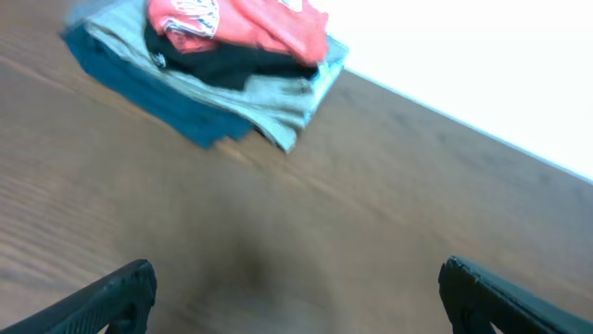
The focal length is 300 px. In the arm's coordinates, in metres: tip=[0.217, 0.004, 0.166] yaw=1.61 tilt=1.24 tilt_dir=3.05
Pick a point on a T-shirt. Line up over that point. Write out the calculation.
T-shirt: pixel (269, 26)
Going straight down, the gripper lands: below the picture
Offset right in the picture ≈ -0.018 m
Offset up in the picture ≈ 0.317 m
Picture right, in the arm's axes = (cos(yaw), sin(yaw)) = (cos(1.61), sin(1.61)) = (-0.039, 0.999)
Picture up, in the arm's axes = (-sin(yaw), cos(yaw)) = (-0.999, -0.039)
Move = offset right × picture right + offset up × picture up = -0.018 × (-0.039, 0.999) + 0.317 × (-0.999, -0.039) = (-0.316, -0.030) m
Goal = tip + move = (0.217, 0.004) + (-0.316, -0.030) = (-0.099, -0.026) m
Distance to move = √((-0.316)² + (-0.030)²) = 0.317 m
Already lined up (within 0.02 m)? 0.317 ≥ 0.02, so no
